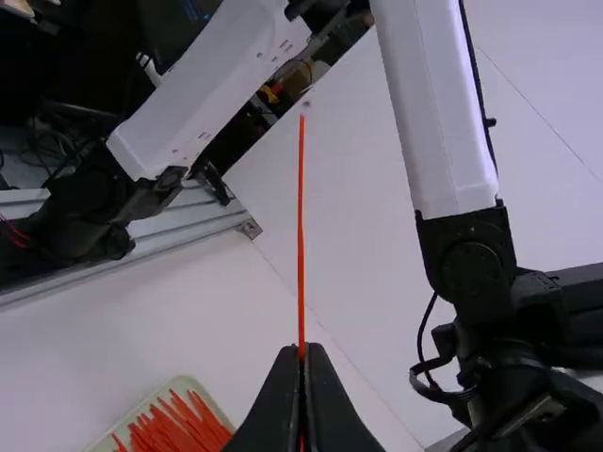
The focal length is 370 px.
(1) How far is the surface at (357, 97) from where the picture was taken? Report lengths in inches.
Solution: 29.1
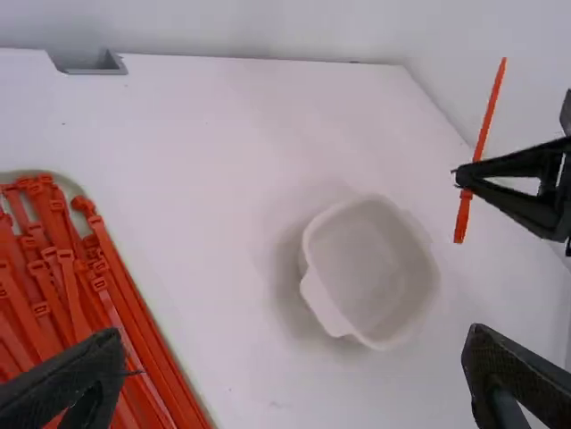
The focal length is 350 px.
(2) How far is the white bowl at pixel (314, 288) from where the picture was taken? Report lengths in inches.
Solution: 11.8
